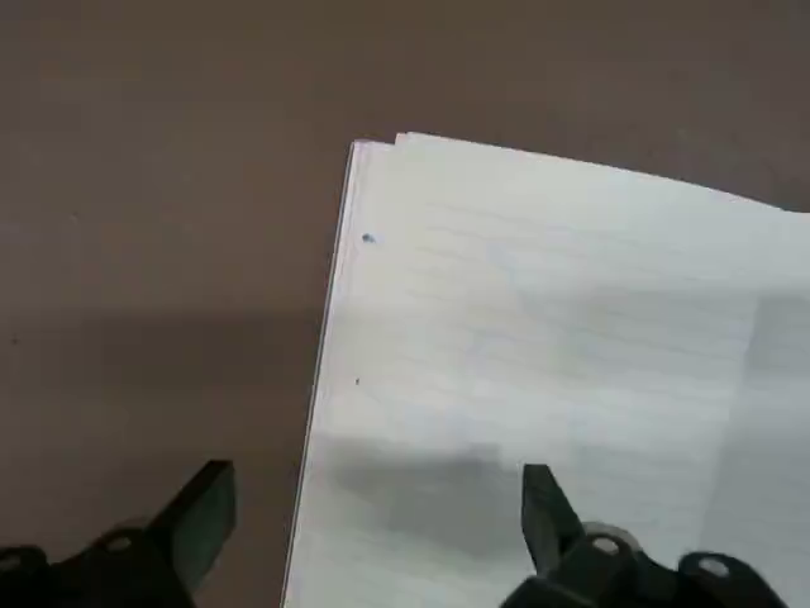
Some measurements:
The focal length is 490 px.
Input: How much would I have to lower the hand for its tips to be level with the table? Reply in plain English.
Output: I'd estimate 3.3 centimetres.
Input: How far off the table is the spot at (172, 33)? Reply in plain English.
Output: Its height is 0.0 centimetres.
